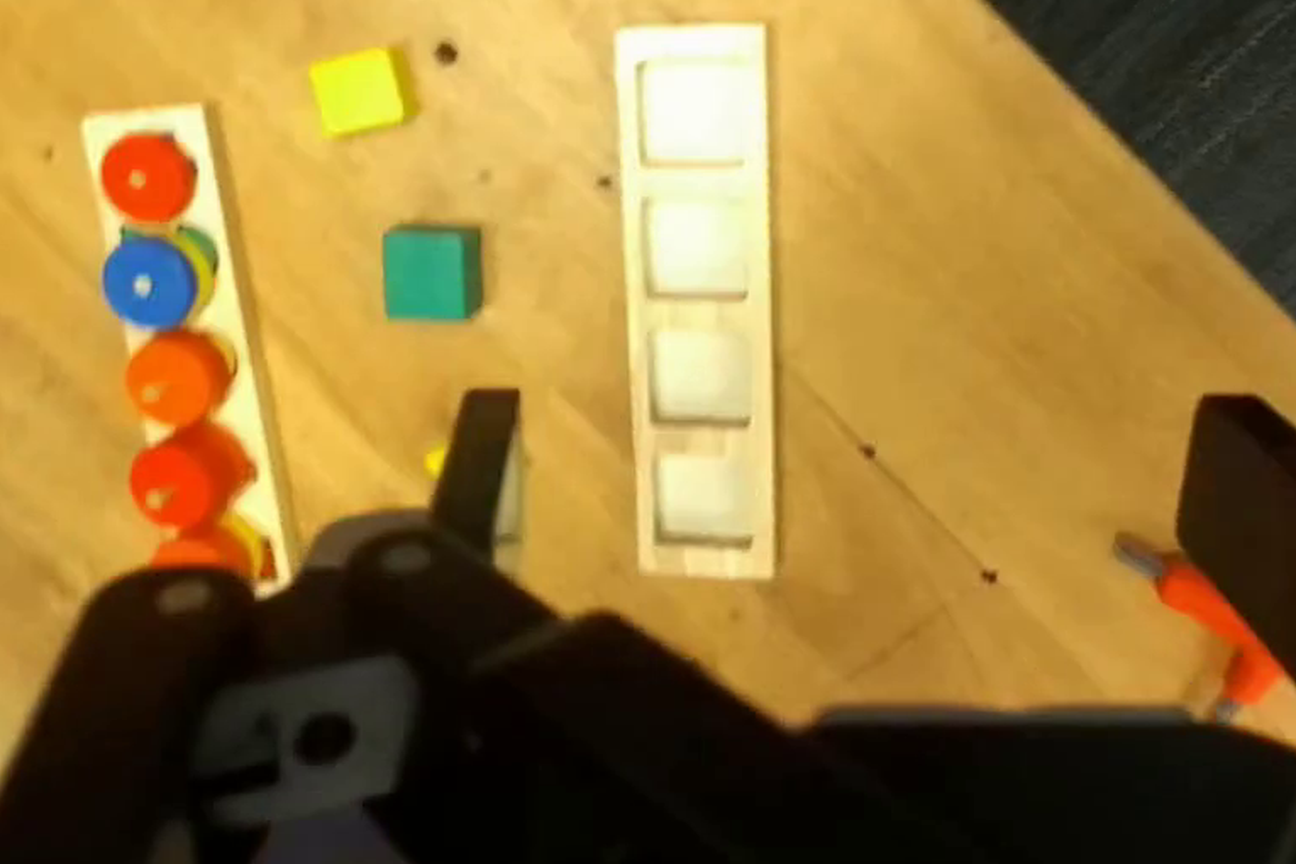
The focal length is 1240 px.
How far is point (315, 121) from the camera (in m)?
0.490
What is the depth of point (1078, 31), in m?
1.323
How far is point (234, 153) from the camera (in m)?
0.500
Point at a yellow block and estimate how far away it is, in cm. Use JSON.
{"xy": [360, 83], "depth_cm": 46.3}
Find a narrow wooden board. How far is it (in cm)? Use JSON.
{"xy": [692, 80], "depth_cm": 45.0}
